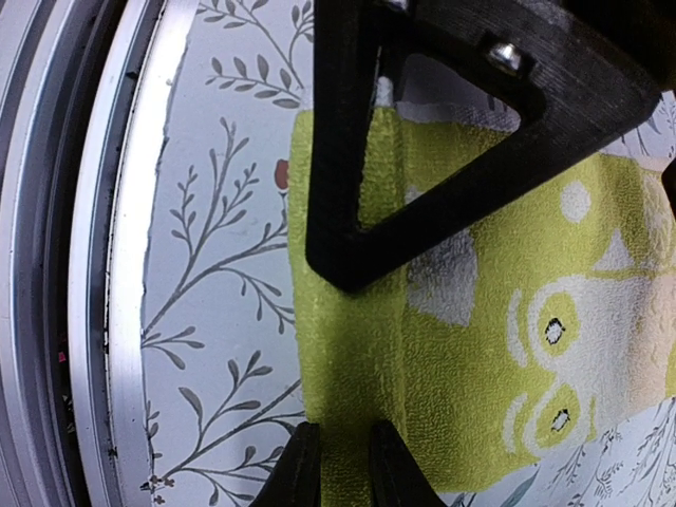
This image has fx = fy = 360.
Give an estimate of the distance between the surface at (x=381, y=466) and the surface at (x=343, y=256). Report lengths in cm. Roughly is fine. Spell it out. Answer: five centimetres
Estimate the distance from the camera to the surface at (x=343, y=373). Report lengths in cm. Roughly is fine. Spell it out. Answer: nine centimetres
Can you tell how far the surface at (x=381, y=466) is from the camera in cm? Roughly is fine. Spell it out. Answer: seven centimetres
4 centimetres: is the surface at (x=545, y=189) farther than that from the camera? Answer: yes
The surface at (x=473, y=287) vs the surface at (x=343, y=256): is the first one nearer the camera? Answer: no
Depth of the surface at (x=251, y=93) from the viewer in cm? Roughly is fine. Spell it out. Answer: ten centimetres
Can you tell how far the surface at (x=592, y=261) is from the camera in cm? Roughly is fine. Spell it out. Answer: eleven centimetres
